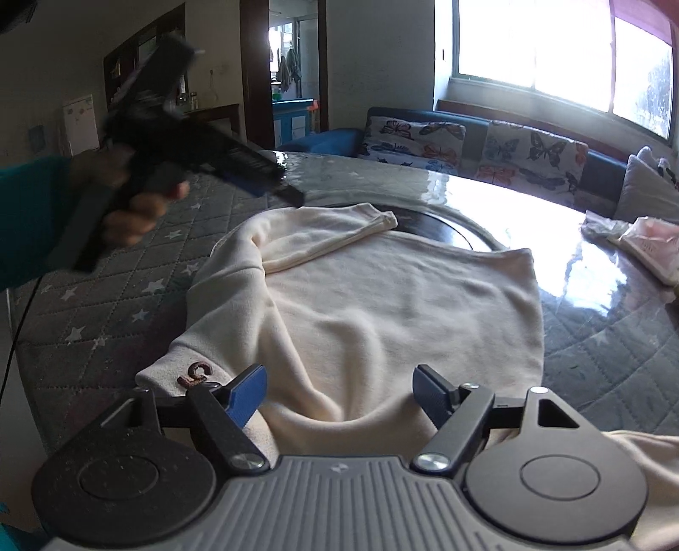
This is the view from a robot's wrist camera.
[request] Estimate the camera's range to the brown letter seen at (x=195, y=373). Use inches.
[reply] 6.4
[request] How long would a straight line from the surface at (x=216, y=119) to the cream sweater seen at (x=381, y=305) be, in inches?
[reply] 116.9
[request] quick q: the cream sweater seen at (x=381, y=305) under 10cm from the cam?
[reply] no
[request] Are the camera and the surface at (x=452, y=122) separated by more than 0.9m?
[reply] yes
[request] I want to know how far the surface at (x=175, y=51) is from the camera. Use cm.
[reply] 14.2
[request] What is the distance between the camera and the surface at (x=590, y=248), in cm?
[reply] 34.6
